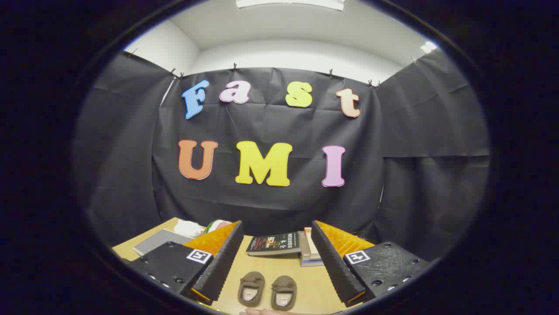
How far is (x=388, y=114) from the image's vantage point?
2.728ft

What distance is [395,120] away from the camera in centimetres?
77.0

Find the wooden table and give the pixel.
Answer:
(279, 273)

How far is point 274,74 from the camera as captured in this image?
95.5cm

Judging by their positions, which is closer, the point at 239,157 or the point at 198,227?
the point at 198,227

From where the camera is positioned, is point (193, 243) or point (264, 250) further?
point (264, 250)

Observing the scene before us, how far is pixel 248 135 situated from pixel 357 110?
866 mm

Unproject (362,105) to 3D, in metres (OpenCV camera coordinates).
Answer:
(0.652, -0.518, 0.943)

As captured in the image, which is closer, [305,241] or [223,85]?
[305,241]

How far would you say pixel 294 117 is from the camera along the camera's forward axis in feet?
3.019

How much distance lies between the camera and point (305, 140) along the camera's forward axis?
91.3cm

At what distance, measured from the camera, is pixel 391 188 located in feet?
2.476

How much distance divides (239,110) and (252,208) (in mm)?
777

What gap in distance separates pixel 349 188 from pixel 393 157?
1.418 feet

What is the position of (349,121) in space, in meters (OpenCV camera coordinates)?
(0.493, -0.331, 0.935)

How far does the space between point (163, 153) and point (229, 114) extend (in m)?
0.674

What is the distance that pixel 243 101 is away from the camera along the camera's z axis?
923 mm

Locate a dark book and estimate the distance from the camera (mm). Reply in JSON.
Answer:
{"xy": [274, 243], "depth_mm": 569}

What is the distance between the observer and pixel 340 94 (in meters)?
0.947
